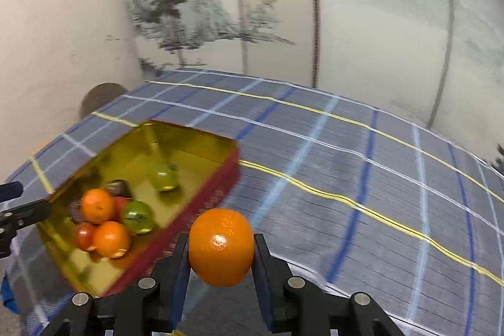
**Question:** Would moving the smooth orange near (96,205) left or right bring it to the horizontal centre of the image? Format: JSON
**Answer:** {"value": "right"}

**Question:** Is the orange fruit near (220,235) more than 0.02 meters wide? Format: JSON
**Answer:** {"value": true}

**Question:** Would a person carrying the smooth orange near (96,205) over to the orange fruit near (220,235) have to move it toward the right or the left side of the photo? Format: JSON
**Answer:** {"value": "right"}

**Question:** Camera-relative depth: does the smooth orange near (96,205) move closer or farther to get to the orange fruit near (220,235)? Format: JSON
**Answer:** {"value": "closer"}

